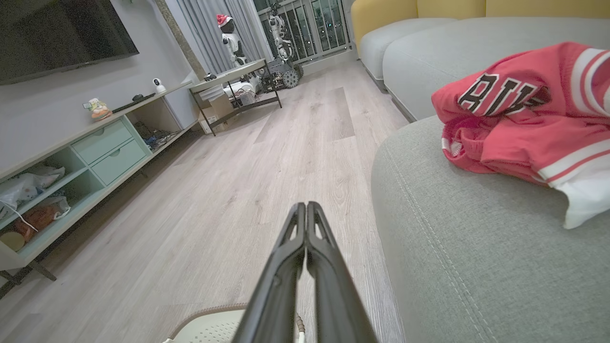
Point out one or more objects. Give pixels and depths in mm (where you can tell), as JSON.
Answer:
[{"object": "low cabinet", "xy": [71, 167], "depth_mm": 1382}, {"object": "metal-framed table", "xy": [233, 71]}, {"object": "dark TV", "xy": [62, 33], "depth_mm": 1602}]

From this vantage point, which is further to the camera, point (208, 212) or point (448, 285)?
point (208, 212)

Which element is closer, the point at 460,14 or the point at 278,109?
the point at 460,14

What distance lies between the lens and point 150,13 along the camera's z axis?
100.63 inches

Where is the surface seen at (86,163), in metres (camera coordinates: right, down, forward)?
(-1.289, -0.054, 1.382)

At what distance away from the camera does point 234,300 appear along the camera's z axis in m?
0.69

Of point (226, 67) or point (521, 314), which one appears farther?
point (226, 67)

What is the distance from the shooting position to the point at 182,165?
1931mm

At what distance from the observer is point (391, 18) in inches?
96.81

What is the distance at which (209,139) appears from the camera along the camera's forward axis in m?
2.34

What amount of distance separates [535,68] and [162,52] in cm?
326.2

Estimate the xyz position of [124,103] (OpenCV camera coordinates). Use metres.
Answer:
(-1.587, -0.606, 2.065)

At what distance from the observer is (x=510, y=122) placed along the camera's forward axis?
9.65 inches

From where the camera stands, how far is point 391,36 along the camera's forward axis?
1709 millimetres

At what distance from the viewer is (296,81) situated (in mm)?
3261

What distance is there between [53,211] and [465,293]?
190.1 centimetres

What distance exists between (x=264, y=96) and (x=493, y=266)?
329.9 cm

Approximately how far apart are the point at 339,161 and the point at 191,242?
763 millimetres
